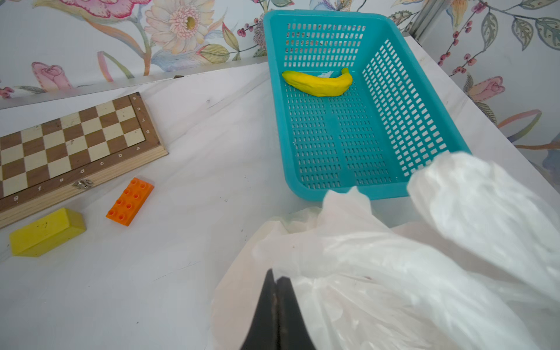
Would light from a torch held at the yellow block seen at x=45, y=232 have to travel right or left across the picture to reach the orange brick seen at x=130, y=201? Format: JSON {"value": "right"}
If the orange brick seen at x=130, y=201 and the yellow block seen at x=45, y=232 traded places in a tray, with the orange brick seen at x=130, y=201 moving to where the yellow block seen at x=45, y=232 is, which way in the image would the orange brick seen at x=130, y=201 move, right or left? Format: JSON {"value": "left"}
